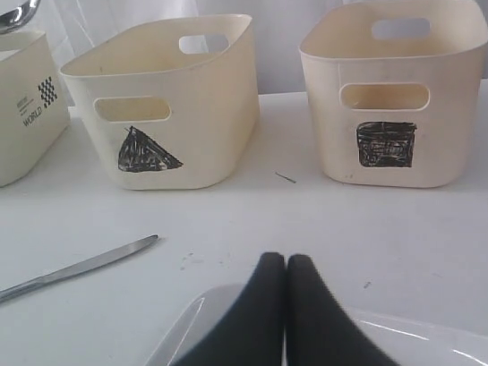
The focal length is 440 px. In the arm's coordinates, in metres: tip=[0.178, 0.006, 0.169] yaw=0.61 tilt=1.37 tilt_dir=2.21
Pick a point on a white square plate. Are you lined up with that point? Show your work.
White square plate: pixel (430, 354)
Where the gripper would land, going straight down: below the picture
Error right in the picture ~ 0.076 m
Error up in the picture ~ 0.116 m
Picture right, in the arm's axes = (cos(yaw), sin(yaw)) = (cos(0.61), sin(0.61)) = (0.820, 0.573)
Picture up, in the arm's axes = (-sin(yaw), cos(yaw)) = (-0.573, 0.820)
Move = error right * picture right + error up * picture up = 0.076 * (0.820, 0.573) + 0.116 * (-0.573, 0.820) = (-0.004, 0.139) m
New position = tip + move = (0.178, 0.006) + (-0.004, 0.139) = (0.174, 0.145) m
Length of the move = sqrt((-0.004)**2 + 0.139**2) = 0.139 m
Lined up (within 0.02 m)? 0.139 >= 0.02, so no
